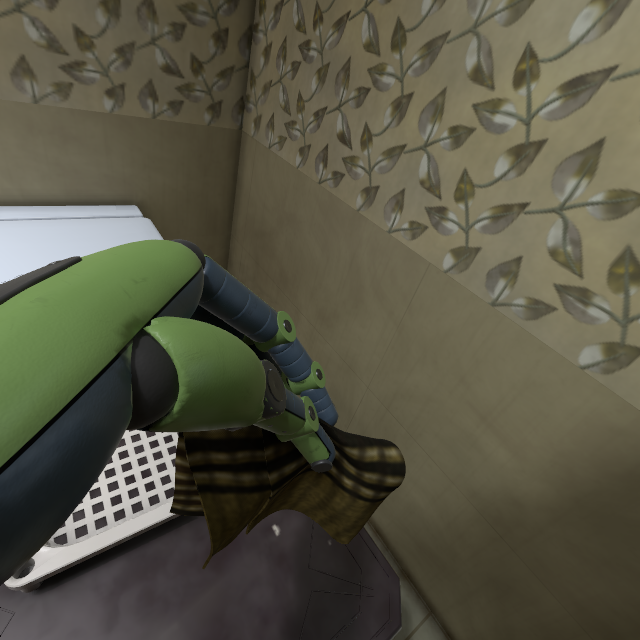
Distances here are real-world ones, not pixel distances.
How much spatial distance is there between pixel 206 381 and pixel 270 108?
0.908 meters

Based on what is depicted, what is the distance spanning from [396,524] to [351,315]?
46.4 centimetres

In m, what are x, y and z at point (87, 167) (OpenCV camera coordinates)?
(-0.529, -0.347, 0.804)

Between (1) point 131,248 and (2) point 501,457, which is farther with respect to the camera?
(2) point 501,457

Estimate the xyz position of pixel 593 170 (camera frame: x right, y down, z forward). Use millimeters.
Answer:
(297, -162, 384)

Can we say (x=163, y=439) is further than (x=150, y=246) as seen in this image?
Yes

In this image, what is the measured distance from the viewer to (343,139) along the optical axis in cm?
66.6

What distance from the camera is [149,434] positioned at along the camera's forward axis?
17.26 inches

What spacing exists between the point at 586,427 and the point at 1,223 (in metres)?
1.048

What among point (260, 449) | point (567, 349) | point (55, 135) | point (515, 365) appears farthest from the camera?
point (55, 135)

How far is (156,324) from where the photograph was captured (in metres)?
0.080

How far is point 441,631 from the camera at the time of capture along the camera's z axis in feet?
2.331

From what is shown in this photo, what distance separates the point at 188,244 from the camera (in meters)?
0.123

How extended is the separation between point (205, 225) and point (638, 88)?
972 mm

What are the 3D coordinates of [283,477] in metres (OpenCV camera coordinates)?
(-0.019, 0.080, 0.180)

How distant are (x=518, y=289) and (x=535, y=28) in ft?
0.979

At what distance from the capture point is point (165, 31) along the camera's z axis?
2.414 feet

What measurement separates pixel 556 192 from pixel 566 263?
84 millimetres

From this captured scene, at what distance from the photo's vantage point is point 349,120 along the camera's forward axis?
2.116ft

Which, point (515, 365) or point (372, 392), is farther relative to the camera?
point (372, 392)

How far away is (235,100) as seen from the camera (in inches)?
35.23

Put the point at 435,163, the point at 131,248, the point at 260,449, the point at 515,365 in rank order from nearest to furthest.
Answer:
the point at 131,248 < the point at 260,449 < the point at 515,365 < the point at 435,163

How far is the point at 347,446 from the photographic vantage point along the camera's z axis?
181 millimetres
